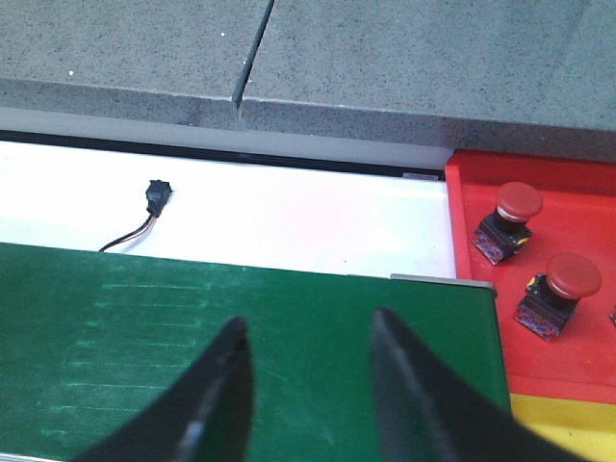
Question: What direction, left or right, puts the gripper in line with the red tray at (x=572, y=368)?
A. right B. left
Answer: A. right

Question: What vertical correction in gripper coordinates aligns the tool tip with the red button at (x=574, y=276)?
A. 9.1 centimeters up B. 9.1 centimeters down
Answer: B. 9.1 centimeters down

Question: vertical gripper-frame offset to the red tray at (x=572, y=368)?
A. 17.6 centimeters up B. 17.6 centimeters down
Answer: B. 17.6 centimeters down

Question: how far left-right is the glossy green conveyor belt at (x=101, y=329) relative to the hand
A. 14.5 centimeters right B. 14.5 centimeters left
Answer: B. 14.5 centimeters left

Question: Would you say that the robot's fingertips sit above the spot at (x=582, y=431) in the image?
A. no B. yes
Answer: B. yes

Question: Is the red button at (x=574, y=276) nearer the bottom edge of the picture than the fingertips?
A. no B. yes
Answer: A. no

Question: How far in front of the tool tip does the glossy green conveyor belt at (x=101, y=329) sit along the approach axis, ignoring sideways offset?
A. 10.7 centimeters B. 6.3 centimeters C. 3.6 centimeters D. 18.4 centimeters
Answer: D. 18.4 centimeters

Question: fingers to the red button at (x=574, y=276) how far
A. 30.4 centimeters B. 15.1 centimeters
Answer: A. 30.4 centimeters

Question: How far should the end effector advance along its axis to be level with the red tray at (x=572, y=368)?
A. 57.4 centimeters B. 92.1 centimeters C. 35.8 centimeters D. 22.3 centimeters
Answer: D. 22.3 centimeters

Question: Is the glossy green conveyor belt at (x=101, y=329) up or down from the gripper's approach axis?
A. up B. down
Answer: B. down

